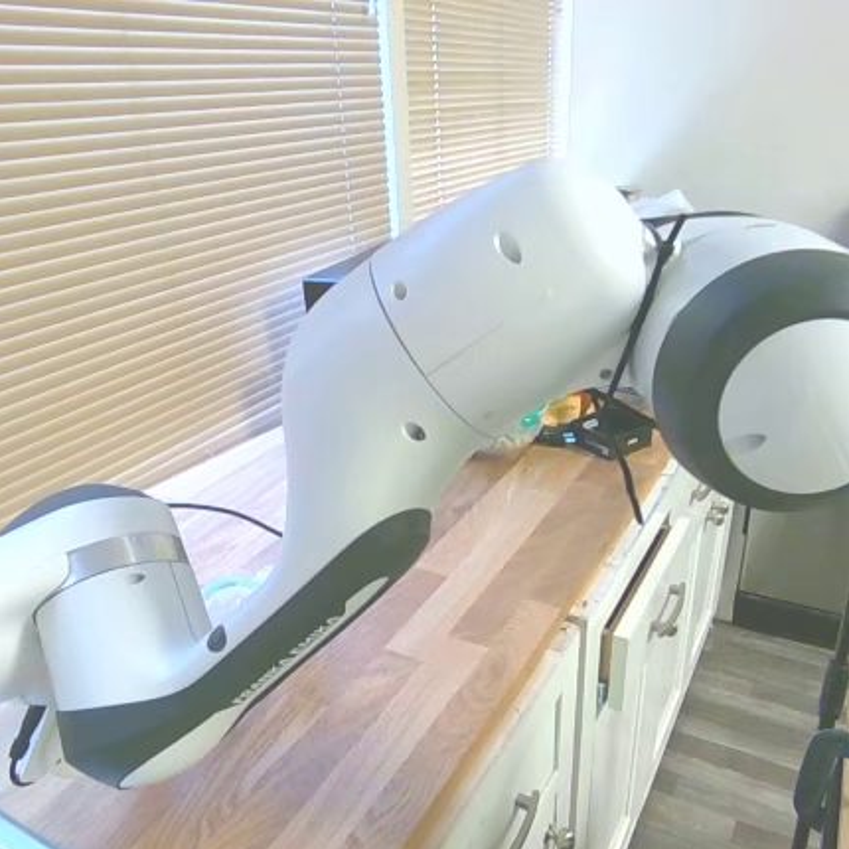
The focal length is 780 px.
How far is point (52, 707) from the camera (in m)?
0.58
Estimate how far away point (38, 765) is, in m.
0.58
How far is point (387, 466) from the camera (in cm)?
36.2
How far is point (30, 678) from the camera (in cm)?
48.5
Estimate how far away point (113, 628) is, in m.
0.44
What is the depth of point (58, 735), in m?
0.58
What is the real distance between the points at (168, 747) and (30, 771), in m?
0.23
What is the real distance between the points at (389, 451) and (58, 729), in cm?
38.7
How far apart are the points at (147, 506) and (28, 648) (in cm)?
10.9
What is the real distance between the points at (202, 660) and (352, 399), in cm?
16.6
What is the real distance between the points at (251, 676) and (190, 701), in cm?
3.8
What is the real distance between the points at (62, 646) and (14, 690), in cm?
7.1
